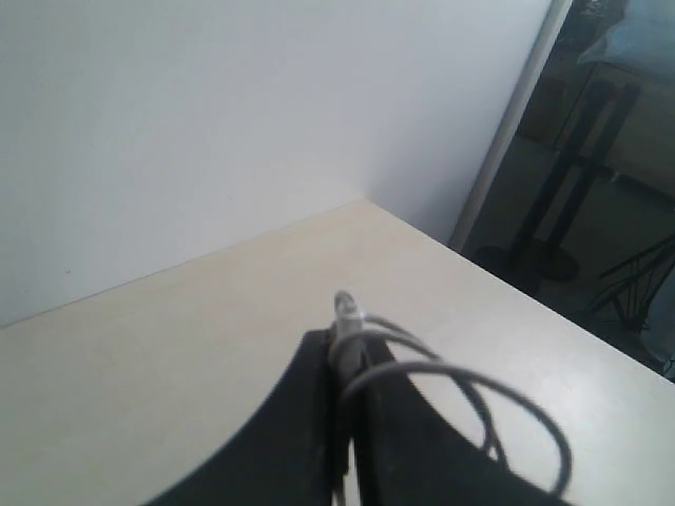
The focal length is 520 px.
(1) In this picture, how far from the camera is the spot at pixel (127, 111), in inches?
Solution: Roughly 20.0 in.
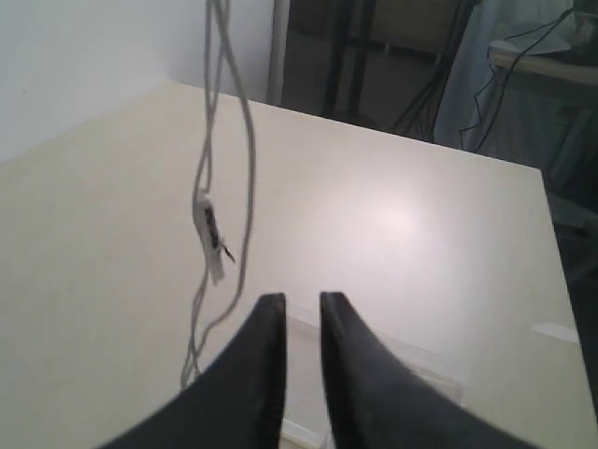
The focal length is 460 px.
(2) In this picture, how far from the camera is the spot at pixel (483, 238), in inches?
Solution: Roughly 22.6 in.
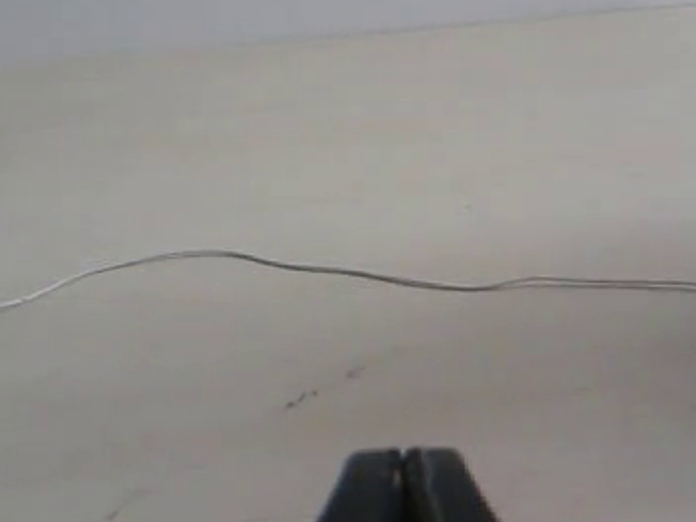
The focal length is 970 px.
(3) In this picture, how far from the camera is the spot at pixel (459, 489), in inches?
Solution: Roughly 4.0 in.
